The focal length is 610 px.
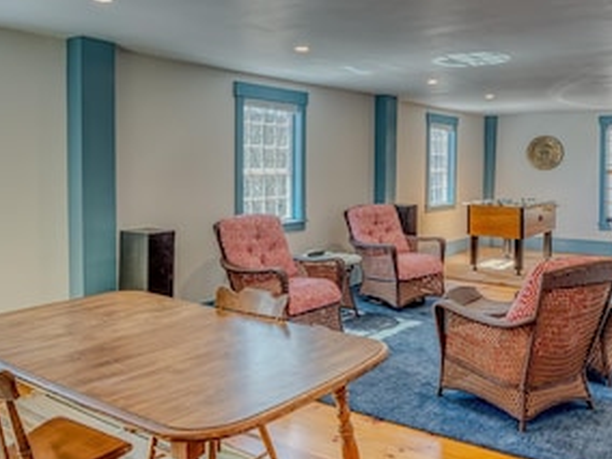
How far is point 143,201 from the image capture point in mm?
5068

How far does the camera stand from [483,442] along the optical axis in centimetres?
331

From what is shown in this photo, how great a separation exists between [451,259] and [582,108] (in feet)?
10.1

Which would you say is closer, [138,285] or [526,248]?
[138,285]

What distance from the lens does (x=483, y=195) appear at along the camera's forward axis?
10190mm

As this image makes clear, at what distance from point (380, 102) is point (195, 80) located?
2737 millimetres

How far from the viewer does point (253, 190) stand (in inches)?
242

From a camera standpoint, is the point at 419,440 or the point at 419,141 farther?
the point at 419,141

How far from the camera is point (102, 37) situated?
4222mm

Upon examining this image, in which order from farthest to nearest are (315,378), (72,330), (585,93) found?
1. (585,93)
2. (72,330)
3. (315,378)

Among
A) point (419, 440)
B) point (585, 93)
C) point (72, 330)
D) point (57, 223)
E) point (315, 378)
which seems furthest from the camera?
point (585, 93)

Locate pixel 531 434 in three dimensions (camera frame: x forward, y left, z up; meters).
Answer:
(3.37, -1.23, -1.08)

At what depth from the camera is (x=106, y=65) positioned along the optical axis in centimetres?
438

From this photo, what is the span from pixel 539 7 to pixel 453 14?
0.47 metres

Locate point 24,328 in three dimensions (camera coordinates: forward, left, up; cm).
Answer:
(278, 117, -39)

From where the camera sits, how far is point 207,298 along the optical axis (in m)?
5.70

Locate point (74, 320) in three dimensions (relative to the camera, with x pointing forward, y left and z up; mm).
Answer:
(2903, 1011, -378)

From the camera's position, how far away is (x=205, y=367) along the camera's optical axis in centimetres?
224

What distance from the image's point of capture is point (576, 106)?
8.50 m

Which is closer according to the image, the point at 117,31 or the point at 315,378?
the point at 315,378

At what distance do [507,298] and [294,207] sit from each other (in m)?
2.47

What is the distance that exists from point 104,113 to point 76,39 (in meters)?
0.54

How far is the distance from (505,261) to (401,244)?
2.76 metres
